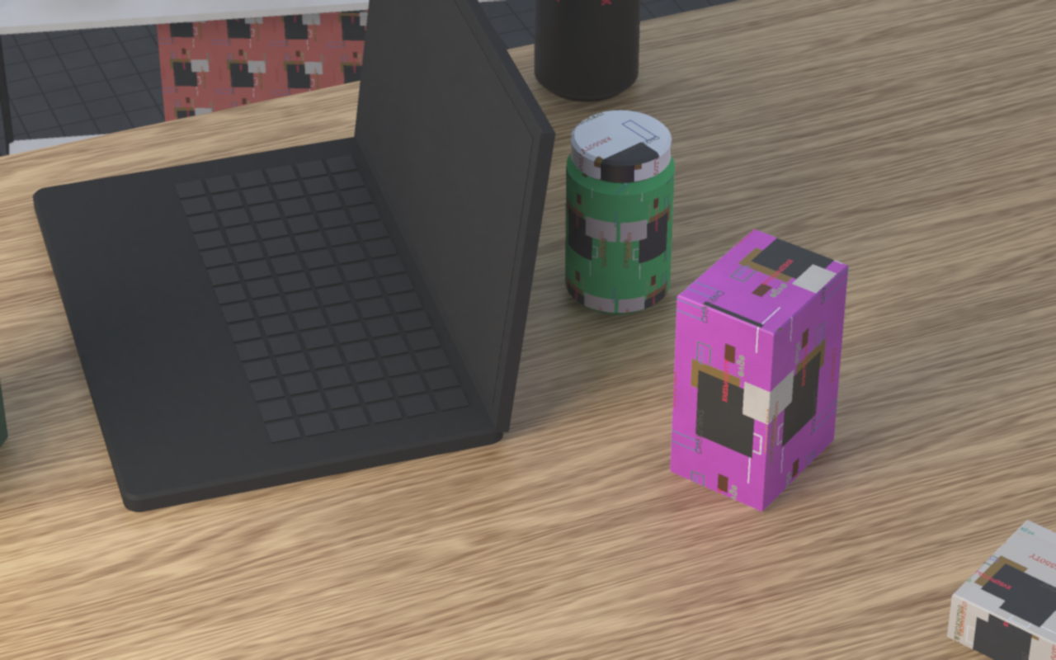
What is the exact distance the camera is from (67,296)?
165.0 cm

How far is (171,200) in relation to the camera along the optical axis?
5.675 ft

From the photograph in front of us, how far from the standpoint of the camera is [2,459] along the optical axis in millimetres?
1550

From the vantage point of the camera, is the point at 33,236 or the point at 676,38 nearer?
the point at 33,236

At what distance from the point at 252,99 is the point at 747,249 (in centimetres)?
121.9

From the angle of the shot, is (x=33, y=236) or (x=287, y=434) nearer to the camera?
(x=287, y=434)

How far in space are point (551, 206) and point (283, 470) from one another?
30.5 centimetres

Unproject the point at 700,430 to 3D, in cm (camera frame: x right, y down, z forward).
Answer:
(9.2, 5.3, 151.0)

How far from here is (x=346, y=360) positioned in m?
1.601

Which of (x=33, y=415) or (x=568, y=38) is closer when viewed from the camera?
(x=33, y=415)

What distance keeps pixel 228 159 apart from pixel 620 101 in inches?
10.28

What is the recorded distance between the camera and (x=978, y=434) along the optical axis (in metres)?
1.568

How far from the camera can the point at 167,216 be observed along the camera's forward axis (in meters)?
1.716

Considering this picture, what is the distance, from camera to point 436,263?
1.636 metres

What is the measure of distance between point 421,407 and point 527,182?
162mm

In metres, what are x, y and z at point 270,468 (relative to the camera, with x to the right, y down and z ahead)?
(-0.138, 0.074, 1.525)

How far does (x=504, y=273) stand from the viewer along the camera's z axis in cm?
151.7
